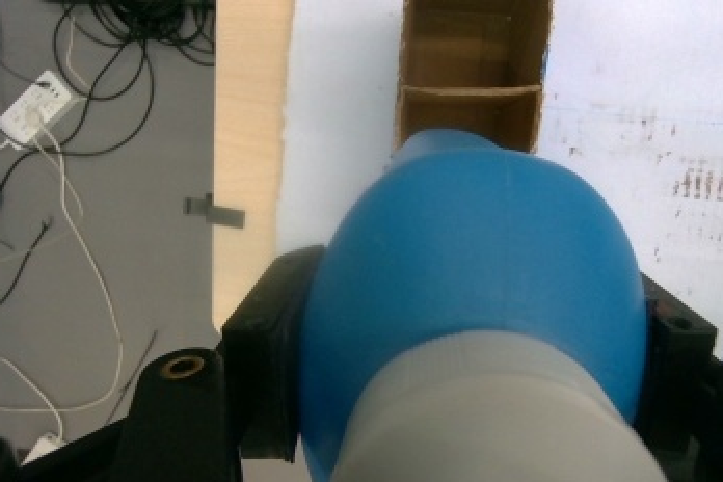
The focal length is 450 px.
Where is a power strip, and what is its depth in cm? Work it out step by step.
Position in the image: (34, 102)
Opposite edges: (22, 93), (53, 124)
Apparent size = sqrt((53 - 22)**2 + (124 - 93)**2) = 44 px
Real size ~ 10.7 cm
Distance from the camera = focal length * real size / apparent size = 450 * 10.7 / 44 = 109.4 cm
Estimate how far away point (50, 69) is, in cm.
114.7
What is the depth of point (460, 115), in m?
0.456
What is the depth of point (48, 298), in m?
1.273
